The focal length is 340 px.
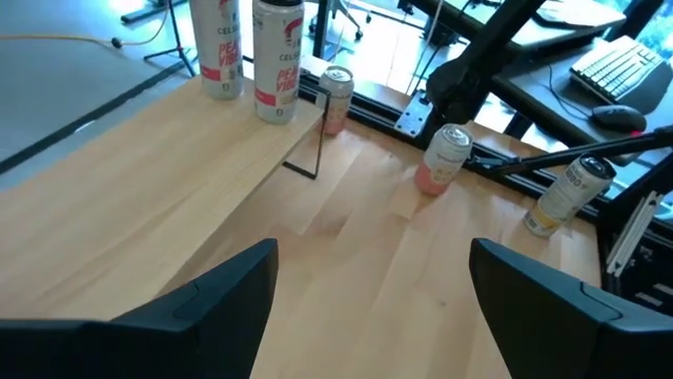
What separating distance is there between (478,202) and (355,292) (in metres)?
0.310

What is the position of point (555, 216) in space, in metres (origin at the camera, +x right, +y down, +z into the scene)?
(0.362, 0.039, 0.565)

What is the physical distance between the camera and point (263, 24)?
360 millimetres

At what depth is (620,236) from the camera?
0.588 meters

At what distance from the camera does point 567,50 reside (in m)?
0.984

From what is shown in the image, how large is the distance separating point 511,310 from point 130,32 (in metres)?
2.906

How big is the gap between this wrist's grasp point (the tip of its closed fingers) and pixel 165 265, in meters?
0.265

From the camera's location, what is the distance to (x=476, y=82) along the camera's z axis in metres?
0.609

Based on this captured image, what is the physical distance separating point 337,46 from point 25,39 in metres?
2.009

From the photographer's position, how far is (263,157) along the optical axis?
41.8 cm

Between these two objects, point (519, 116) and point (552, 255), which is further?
point (519, 116)

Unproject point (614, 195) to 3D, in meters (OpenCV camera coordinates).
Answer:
(0.563, 0.004, 0.689)

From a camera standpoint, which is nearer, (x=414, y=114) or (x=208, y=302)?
(x=208, y=302)

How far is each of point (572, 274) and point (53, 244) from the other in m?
0.705

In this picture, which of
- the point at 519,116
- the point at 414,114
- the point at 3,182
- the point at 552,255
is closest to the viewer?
the point at 552,255

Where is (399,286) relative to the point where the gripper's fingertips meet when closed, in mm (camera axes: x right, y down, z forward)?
(77, 117, 386)

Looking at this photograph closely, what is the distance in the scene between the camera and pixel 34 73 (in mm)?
1887

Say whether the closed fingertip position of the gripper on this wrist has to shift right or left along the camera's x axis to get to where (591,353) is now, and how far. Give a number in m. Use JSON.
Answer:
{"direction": "right", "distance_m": 0.035}

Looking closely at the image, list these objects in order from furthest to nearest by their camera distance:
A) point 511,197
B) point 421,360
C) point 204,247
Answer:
point 511,197
point 421,360
point 204,247

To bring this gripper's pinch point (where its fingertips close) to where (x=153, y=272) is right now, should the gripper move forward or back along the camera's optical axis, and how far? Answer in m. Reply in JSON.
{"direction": "forward", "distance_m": 0.193}

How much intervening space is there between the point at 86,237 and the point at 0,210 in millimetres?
88

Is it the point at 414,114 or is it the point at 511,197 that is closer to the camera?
the point at 511,197

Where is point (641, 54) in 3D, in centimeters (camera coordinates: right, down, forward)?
(88.3, -40.5, 98.4)

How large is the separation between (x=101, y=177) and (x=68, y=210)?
0.153 feet

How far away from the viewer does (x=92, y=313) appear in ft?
0.894

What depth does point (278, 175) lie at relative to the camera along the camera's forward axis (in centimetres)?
59.7

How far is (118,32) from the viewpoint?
2290mm
